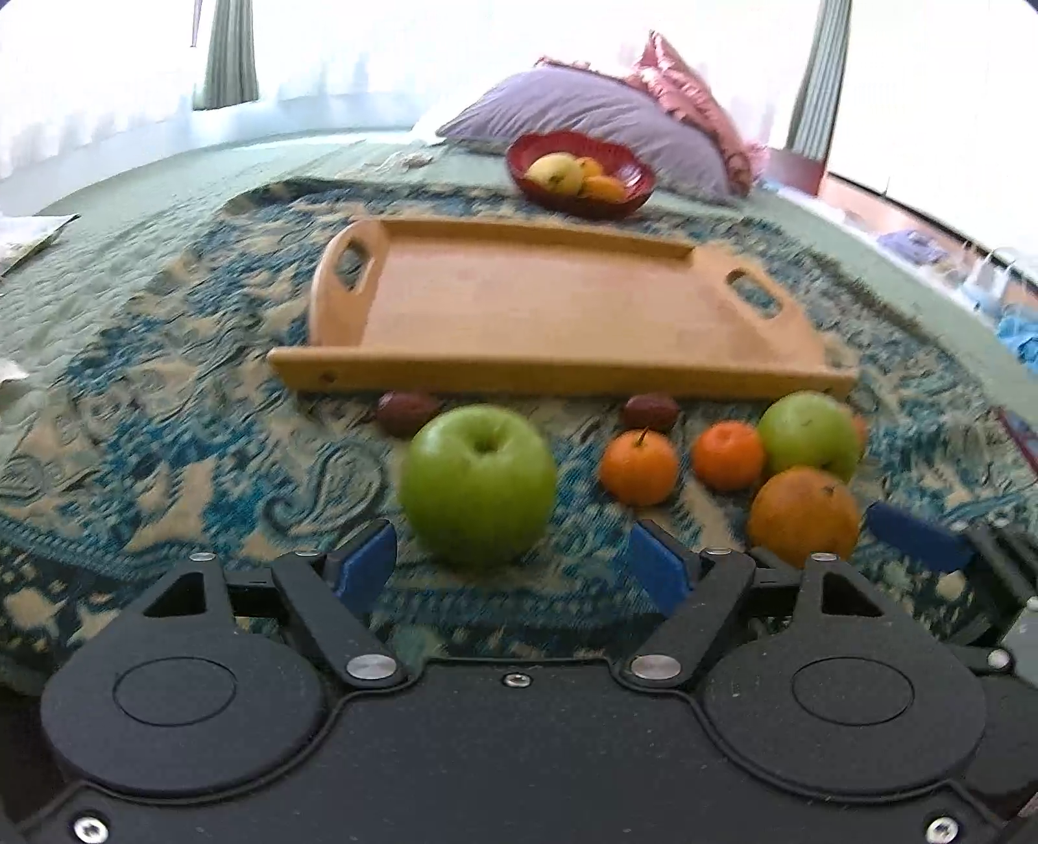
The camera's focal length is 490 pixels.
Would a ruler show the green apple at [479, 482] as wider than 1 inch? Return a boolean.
True

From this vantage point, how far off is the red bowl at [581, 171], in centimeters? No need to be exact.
Roughly 60 centimeters.

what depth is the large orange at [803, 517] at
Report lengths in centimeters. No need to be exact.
Roughly 16 centimeters.

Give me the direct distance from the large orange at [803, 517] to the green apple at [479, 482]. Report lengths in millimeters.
Roughly 128 millimeters.

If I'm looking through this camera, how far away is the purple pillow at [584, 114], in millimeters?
Roughly 928 millimeters.

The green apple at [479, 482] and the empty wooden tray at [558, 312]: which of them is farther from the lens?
The empty wooden tray.

